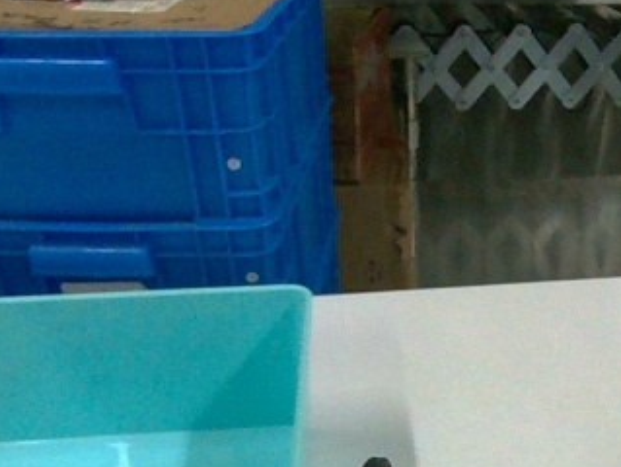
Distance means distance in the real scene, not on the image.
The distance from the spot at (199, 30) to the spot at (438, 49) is 91.2 cm.
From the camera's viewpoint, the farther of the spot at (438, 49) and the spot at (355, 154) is the spot at (438, 49).
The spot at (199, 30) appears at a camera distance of 71.6 cm.
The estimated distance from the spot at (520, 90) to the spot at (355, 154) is 60.8 cm.
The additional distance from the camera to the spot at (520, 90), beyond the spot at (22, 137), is 86.6 cm.
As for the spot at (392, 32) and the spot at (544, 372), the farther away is the spot at (392, 32).
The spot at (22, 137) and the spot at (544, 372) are 46.0 cm apart.
